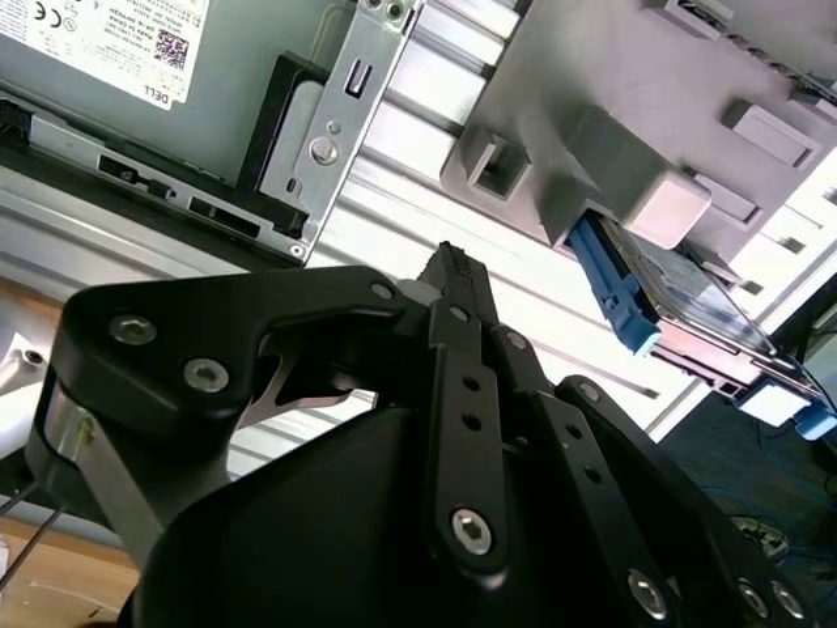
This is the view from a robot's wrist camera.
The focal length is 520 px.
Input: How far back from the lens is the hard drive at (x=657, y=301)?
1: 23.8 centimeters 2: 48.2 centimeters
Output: 1: 23.8 centimeters
